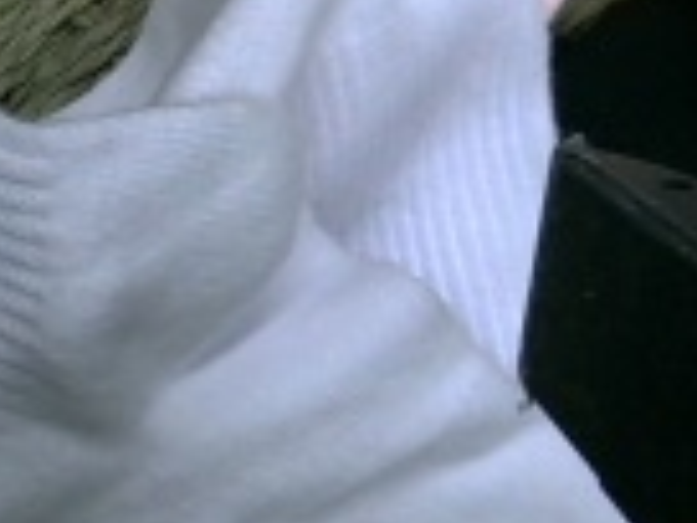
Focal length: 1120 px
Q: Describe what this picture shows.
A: A blurry close-up shows white knitted fabric with folds and ribbed areas, next to a black angular object on the right, with a patch of brownish-green textured material at the top left.
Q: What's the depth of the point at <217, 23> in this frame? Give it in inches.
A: The depth is 5.8 in.
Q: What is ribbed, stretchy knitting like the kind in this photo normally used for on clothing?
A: It normally helps a garment stretch and stay snugly in place.
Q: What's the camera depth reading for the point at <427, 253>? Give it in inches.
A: Somewhere near 7.5 in.
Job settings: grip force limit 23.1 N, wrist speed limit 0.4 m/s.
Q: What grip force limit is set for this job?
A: The grip force limit is 23.1 N.
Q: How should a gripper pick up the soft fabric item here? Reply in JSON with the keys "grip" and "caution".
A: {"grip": "Pinch a raised fold of the fabric and lift slowly", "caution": "Avoid dragging it or snagging the knit"}
